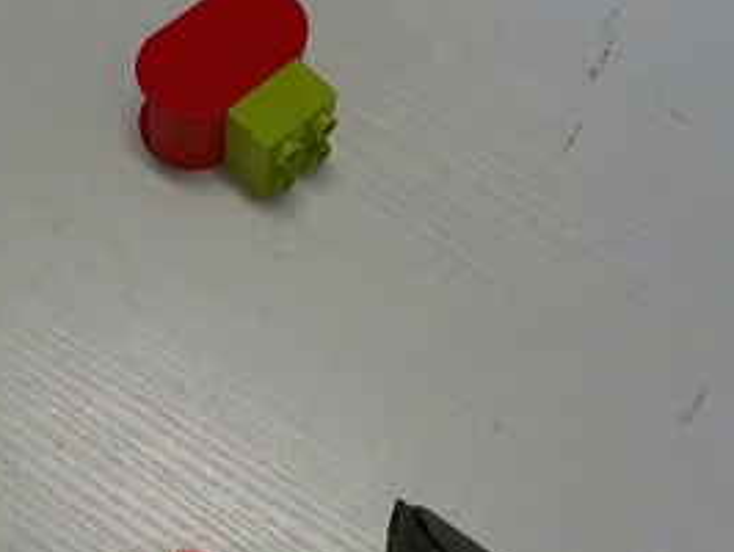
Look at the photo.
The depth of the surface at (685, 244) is 16 inches.
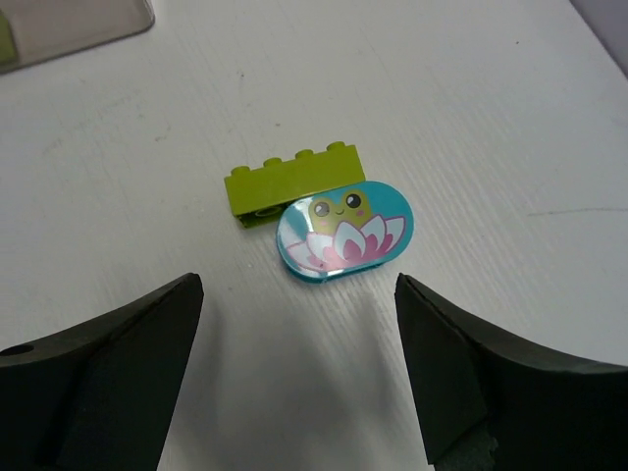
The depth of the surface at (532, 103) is 9 inches.
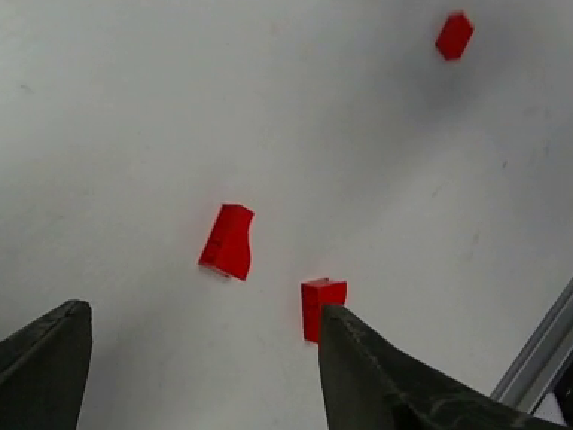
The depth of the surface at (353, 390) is 4 inches.
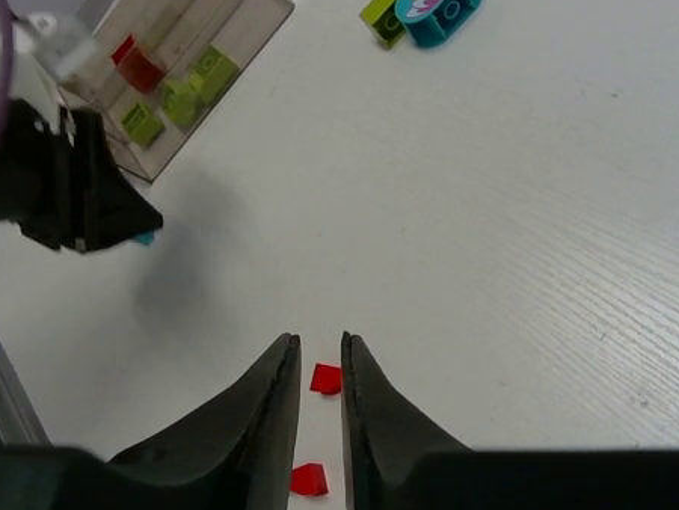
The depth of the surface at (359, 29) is 20 inches.
